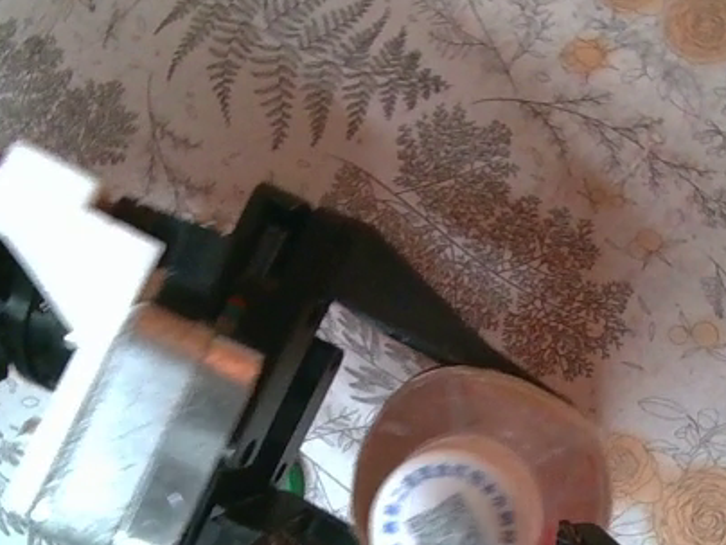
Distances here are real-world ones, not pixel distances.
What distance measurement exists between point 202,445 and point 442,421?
0.225 feet

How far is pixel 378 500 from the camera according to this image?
124 mm

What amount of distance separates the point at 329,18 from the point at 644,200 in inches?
7.01

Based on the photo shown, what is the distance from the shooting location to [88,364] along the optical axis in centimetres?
12.0

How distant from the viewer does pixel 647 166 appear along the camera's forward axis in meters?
0.309

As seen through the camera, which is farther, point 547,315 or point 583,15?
point 583,15

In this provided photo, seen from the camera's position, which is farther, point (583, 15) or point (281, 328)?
point (583, 15)

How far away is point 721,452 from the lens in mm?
279

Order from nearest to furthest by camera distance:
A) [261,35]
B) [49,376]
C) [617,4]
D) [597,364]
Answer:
[49,376]
[597,364]
[617,4]
[261,35]

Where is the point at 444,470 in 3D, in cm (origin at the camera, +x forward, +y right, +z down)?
(12.2, 1.5, 3.5)

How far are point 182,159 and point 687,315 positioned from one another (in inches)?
9.97

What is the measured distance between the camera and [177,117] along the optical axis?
370 millimetres

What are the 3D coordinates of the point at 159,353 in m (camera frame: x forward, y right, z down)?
(0.114, -0.032, 0.013)

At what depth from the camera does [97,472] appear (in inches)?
4.43

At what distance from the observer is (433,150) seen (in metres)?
0.335

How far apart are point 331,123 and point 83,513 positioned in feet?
0.864

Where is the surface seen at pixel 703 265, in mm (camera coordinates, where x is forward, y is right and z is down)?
(295, 148, -3)

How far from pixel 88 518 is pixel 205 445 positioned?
0.022 m

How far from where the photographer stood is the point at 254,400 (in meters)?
0.171

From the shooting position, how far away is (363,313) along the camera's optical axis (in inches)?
6.90

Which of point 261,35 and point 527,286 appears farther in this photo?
point 261,35

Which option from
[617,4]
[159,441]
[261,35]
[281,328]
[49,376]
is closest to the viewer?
[159,441]
